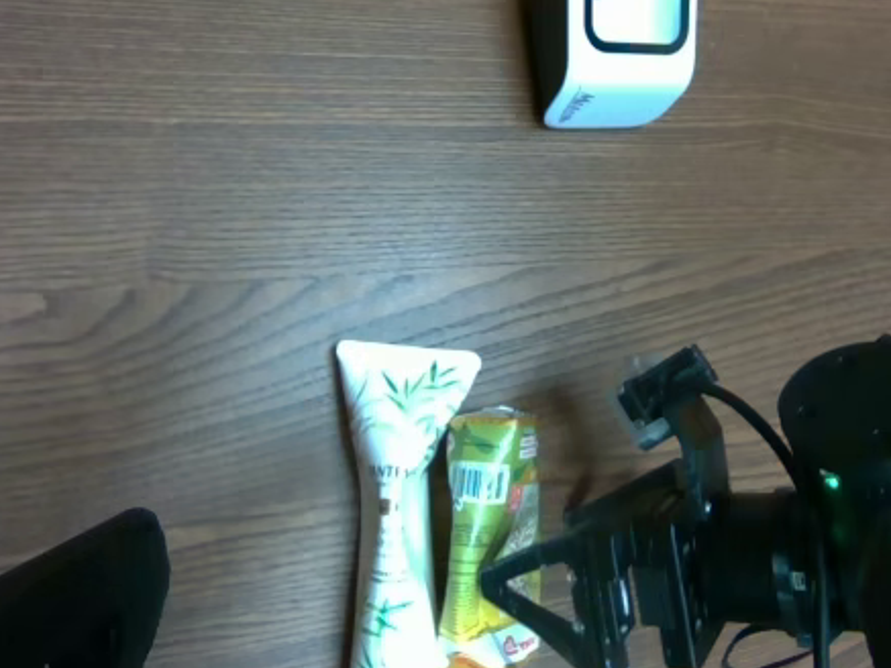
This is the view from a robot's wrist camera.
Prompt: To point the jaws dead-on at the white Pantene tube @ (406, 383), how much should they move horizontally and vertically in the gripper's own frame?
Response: The gripper should go 5.3 cm to the left and 12.1 cm down.

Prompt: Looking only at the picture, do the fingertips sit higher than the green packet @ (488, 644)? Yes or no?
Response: Yes.

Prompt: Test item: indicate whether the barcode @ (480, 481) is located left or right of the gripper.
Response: Left, that's it.

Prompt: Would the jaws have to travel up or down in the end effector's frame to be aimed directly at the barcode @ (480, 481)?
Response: For pointing at the barcode @ (480, 481), the required vertical shift in the end effector's frame is down.

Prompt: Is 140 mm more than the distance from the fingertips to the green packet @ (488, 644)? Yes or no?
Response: no

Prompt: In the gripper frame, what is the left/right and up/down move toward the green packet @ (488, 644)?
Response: Aligning the claw with the green packet @ (488, 644) in the gripper's frame takes 0.8 cm to the left and 22.9 cm down.

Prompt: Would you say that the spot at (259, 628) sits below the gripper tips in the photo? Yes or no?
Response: Yes.

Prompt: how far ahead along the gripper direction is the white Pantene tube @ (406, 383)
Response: About 23.7 cm.

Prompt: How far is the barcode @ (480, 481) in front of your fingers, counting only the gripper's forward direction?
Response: Still 19.5 cm.

